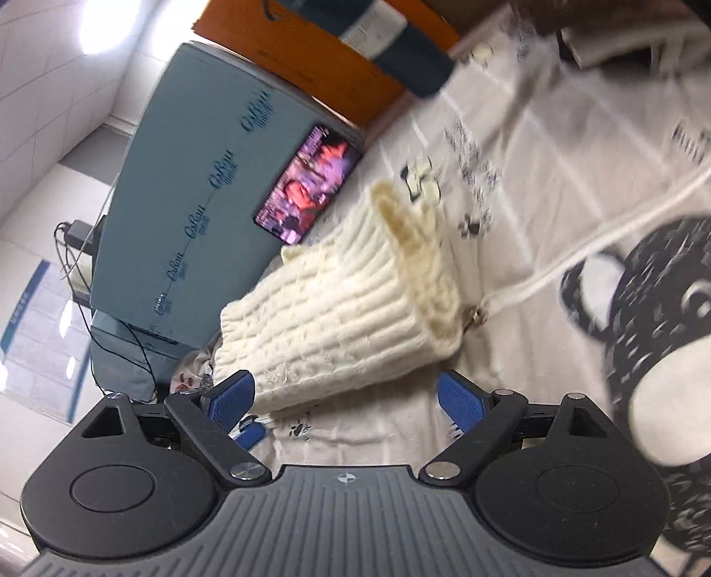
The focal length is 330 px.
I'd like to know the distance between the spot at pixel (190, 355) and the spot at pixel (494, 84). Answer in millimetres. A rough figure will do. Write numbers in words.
Six hundred sixty-seven millimetres

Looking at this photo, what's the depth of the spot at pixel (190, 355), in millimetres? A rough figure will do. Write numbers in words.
Six hundred fifteen millimetres

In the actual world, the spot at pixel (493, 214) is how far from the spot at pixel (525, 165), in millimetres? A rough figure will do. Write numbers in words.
Thirty-eight millimetres

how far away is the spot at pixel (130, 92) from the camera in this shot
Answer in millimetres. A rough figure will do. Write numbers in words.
Two thousand eight hundred forty millimetres

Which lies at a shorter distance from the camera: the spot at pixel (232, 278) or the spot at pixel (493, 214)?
The spot at pixel (493, 214)

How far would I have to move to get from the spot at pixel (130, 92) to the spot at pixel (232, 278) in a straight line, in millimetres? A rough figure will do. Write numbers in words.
Four thousand one hundred fifty-eight millimetres

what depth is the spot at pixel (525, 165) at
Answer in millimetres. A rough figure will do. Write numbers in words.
One hundred sixty-seven millimetres

